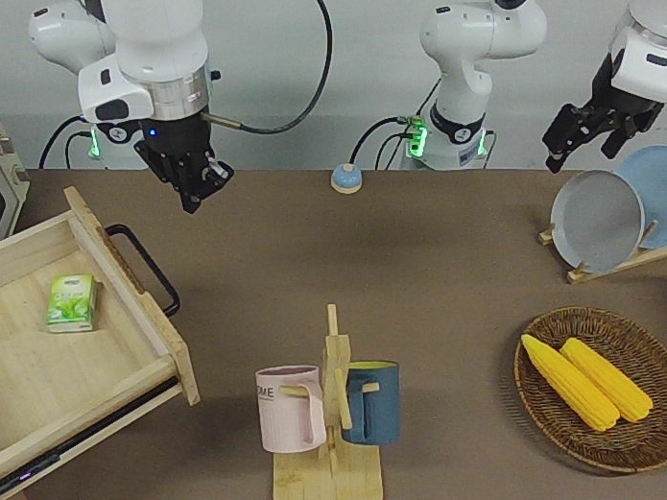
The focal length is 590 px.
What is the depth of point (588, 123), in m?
0.718
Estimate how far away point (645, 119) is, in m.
0.756
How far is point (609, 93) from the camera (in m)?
0.678
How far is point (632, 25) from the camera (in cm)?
61.7
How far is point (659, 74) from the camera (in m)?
0.599
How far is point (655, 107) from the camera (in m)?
0.737
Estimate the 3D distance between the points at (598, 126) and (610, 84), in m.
0.059
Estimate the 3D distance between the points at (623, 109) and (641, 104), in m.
0.019
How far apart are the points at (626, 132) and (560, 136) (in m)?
0.102
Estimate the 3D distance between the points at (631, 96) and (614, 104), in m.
0.020
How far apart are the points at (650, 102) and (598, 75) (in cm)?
6.5
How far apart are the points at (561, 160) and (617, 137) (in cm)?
9.3
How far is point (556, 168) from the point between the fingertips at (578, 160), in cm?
5.0
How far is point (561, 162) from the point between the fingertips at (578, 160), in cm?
5.4
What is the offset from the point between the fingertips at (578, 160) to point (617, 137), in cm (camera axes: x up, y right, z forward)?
2.7, 4.4, -1.8
